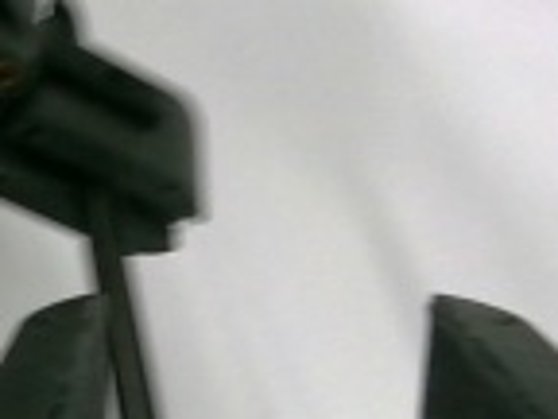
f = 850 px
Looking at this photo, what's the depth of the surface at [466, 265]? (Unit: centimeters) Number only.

23.5

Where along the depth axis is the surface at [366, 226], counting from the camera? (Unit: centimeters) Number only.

24.1

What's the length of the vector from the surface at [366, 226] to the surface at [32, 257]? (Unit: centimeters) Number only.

9.7

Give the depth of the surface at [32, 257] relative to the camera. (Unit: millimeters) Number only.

243

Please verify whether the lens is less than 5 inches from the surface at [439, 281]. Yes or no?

no

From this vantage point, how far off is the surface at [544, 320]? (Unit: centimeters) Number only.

22.9

